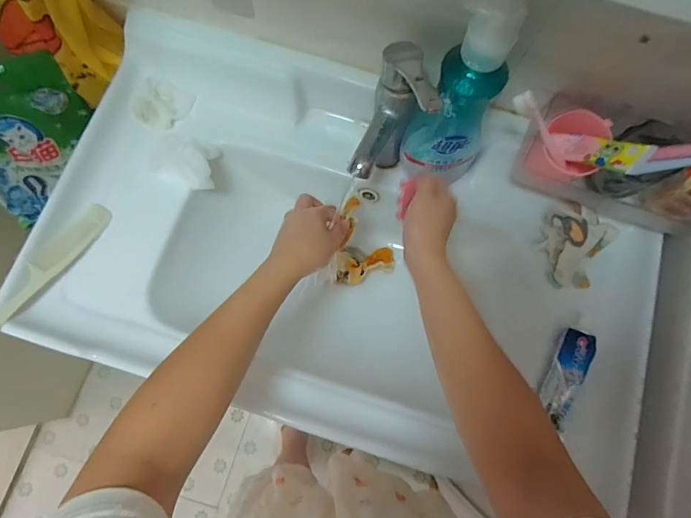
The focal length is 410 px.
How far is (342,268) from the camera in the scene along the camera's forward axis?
689mm

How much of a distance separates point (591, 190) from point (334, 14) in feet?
1.317

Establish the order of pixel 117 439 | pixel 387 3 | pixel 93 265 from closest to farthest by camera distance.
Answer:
pixel 117 439
pixel 387 3
pixel 93 265

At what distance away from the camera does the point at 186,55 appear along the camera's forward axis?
23.69 inches

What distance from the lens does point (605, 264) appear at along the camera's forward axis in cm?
57.3

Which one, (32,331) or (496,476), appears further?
(32,331)

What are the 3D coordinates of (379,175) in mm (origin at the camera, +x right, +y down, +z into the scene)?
(52, -127, 619)

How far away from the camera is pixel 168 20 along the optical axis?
585mm

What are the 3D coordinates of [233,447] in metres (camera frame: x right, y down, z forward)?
(-0.347, 0.583, 1.258)

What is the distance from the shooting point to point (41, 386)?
2.899ft

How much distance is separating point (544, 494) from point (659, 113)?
0.445 m

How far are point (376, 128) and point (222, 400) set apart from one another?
0.339 m

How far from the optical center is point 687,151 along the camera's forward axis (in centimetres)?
45.9

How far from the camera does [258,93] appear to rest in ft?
2.020

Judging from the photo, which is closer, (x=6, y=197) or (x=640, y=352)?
(x=640, y=352)

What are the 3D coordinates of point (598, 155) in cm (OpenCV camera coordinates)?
(28.7, -11.7, 46.7)

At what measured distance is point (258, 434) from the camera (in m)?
1.267

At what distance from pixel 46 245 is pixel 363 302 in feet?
1.544

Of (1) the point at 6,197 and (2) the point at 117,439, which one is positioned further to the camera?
(1) the point at 6,197

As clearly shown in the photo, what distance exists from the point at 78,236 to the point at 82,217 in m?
0.028

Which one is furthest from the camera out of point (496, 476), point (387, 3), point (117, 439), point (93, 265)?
point (93, 265)

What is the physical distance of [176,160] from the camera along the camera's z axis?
57.1cm

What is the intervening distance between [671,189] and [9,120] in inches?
37.66
